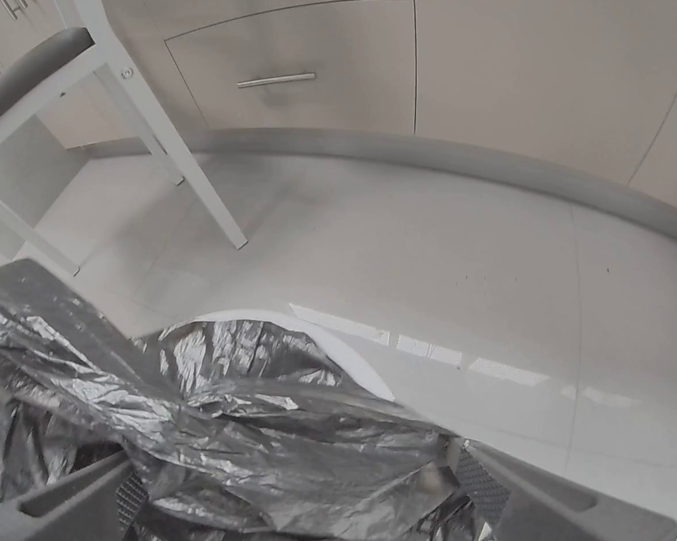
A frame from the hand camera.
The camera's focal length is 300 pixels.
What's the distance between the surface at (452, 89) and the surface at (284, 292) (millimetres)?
The vector from the surface at (452, 89) to the surface at (284, 292) has a length of 403 millimetres.
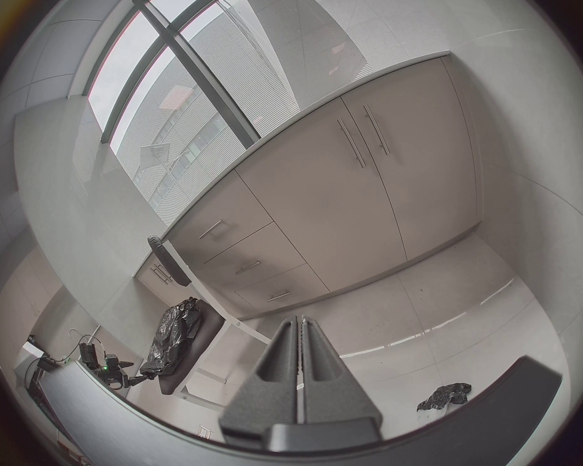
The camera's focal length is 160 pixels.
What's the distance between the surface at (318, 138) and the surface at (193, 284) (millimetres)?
The vector from the surface at (318, 138) to the surface at (193, 284) has a length of 581 millimetres.
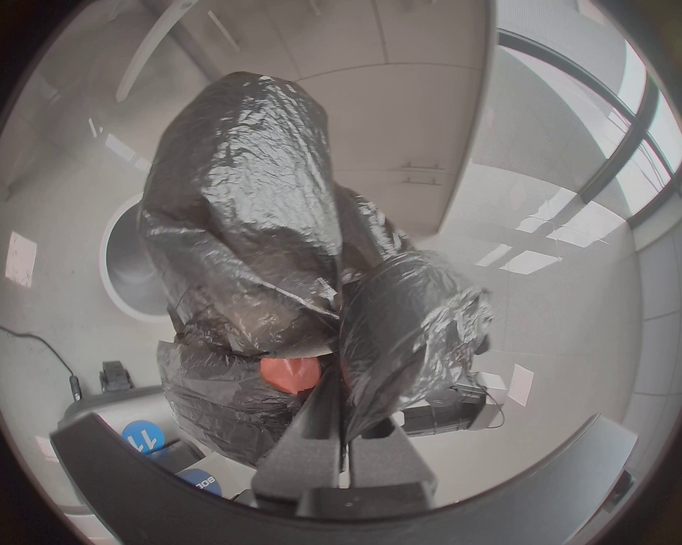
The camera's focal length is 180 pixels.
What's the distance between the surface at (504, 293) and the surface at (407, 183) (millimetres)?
The vector from the surface at (504, 293) to the surface at (407, 183) has a length of 736 millimetres.
